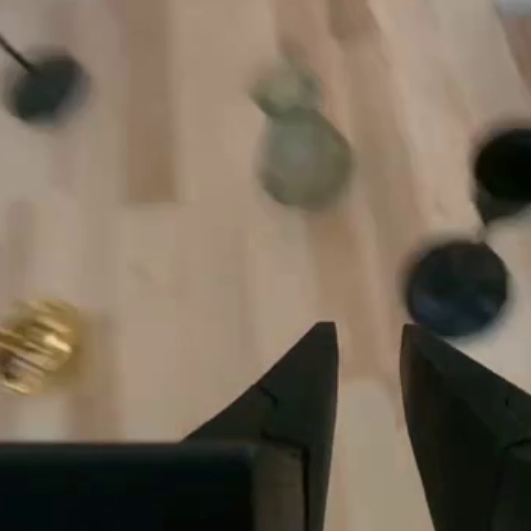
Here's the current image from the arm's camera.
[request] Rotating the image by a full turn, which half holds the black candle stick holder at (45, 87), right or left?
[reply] left
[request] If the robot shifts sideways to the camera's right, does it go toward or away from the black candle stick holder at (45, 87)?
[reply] away from
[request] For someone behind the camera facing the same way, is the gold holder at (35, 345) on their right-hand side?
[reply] no
